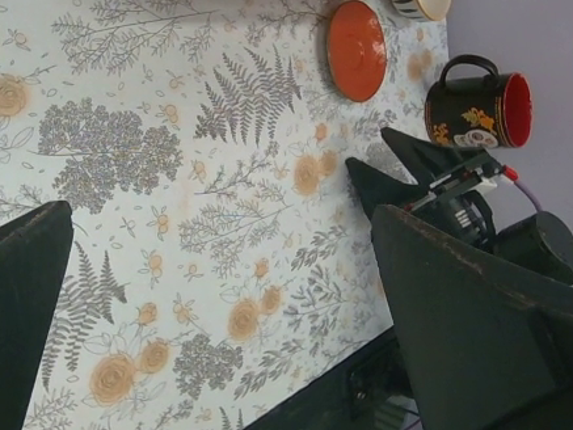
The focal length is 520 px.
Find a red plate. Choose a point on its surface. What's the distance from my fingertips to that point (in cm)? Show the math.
Where the fingertips would meet: at (220, 214), depth ≈ 14.9 cm
Red plate: at (357, 49), depth ≈ 61.7 cm
Ahead = object depth − fingertip depth = 61.7 − 14.9 = 46.8 cm
Right of the fingertips ≈ 15.9 cm
Down from the fingertips ≈ -14.1 cm
Distance = √(ahead² + right² + down²) = √(46.8² + 15.9² + (-14.1)²) = 51.4 cm
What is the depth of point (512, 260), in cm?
50.1
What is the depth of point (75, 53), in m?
0.396
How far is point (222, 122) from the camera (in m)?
0.494
